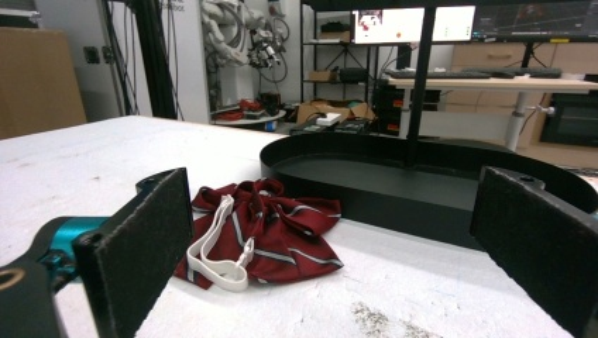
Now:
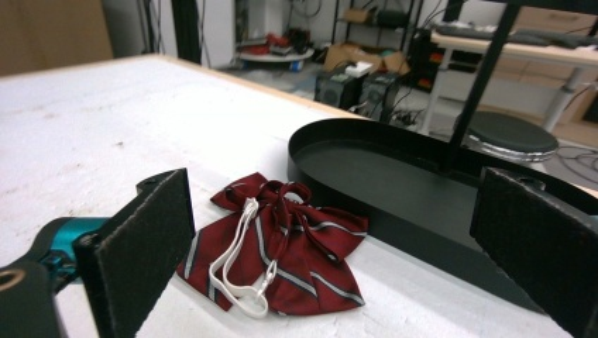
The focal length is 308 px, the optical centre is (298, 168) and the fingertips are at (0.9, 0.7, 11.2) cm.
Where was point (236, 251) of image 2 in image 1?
[214, 235]
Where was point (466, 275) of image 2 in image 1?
[439, 236]
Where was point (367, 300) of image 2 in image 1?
[346, 264]
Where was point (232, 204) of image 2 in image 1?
[208, 205]
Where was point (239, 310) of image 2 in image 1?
[219, 287]
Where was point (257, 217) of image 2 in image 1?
[233, 212]
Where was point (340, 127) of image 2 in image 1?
[309, 141]
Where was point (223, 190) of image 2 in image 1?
[199, 192]
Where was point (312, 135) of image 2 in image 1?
[283, 151]
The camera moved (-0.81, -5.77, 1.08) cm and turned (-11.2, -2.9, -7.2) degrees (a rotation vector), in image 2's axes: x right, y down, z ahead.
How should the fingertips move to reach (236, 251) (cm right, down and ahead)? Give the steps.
In image 1: (214, 235)
Lens distortion: small
Corrected for the turn = (214, 235) rotated by (11.2, 2.9, 7.2) degrees = (228, 164)
Shift in y = 164 - 251 = -87 px
Pixels from centre = 164 - 168 = -4 px
Depth = (focal length * move down - pixels from centre * move ahead) / shift = (308 * (-5.77) - (-4) * 1.08) / (-87) = (-1777.16 - (-4.32)) / (-87) = -1772.84 / (-87) = 20.4 cm
Right of the camera = (x - centre x) * depth / focal length = (236 - 298) * 20.4 / 308 = -4.1 cm
Down from the camera = (y - centre y) * depth / focal length = (251 - 168) * 20.4 / 308 = 5.5 cm
From the fingertips = (right, down, depth) - fingertips = (-4.1, 5.5, 20.4) - (0.9, 0.7, 11.2) = (-5.0, 4.8, 9.2) cm
Between the fingers? no
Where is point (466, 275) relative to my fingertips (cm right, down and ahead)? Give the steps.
In image 1: (439, 236)
Lens distortion: small
Corrected for the turn = (439, 236) rotated by (11.2, 2.9, 7.2) degrees = (448, 194)
Shift in y = 194 - 275 = -81 px
Pixels from centre = 194 - 168 = 26 px
Depth = (focal length * move down - pixels from centre * move ahead) / shift = (308 * (-5.77) - 26 * 1.08) / (-81) = (-1777.16 - 28.08) / (-81) = -1805.24 / (-81) = 22.3 cm
Right of the camera = (x - centre x) * depth / focal length = (466 - 298) * 22.3 / 308 = 12.2 cm
Down from the camera = (y - centre y) * depth / focal length = (275 - 168) * 22.3 / 308 = 7.7 cm
From the fingertips = (right, down, depth) - fingertips = (12.2, 7.7, 22.3) - (0.9, 0.7, 11.2) = (11.3, 7.0, 11.1) cm
Between the fingers? no
